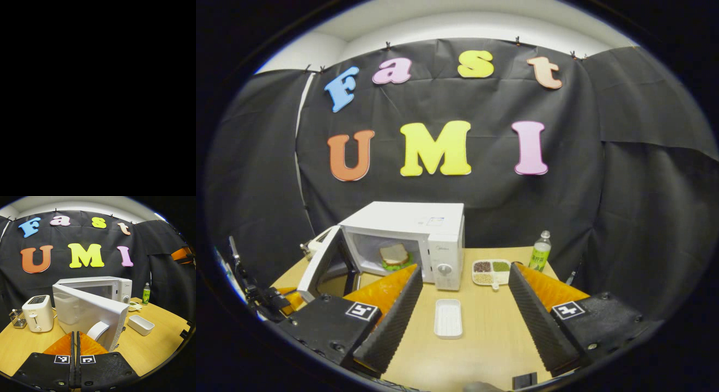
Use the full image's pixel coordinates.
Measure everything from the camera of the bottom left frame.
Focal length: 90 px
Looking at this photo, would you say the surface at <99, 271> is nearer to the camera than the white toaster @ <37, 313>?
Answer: No
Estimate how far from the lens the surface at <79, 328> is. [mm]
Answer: 208mm
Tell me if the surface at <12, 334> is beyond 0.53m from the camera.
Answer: No
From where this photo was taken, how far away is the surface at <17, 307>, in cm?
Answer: 51.9cm
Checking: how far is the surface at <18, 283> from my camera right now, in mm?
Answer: 495mm
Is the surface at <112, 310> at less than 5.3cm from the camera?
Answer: No
